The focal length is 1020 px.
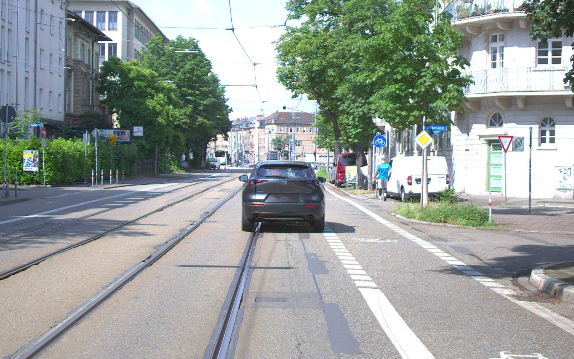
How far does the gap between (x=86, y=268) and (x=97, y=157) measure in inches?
1794

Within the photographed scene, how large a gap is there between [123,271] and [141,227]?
30.1 ft

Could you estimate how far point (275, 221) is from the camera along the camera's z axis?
69.1 ft

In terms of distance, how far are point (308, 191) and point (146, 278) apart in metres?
8.16

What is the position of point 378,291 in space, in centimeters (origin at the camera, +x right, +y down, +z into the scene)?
(113, 138, 1234)

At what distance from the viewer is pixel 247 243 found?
1911 cm

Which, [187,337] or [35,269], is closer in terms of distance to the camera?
[187,337]

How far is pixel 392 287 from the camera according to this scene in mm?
12865

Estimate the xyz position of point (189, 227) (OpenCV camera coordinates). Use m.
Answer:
(-2.16, 1.16, 23.07)

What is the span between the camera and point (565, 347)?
357 inches

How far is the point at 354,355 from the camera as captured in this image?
8116 mm

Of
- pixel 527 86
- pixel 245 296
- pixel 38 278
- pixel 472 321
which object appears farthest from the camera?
pixel 527 86

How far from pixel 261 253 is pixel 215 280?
13.0 ft

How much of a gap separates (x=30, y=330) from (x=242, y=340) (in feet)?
6.31

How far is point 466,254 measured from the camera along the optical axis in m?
18.2

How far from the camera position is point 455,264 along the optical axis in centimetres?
1630

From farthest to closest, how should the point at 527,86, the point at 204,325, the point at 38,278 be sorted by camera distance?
1. the point at 527,86
2. the point at 38,278
3. the point at 204,325

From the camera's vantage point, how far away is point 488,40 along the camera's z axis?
45.7 meters

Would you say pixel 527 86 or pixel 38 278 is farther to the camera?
pixel 527 86

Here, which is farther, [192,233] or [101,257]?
[192,233]

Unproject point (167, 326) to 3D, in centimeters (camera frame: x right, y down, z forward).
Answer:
(-109, 138, 946)

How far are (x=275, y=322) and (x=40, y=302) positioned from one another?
2612 mm

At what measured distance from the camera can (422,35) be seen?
104 feet
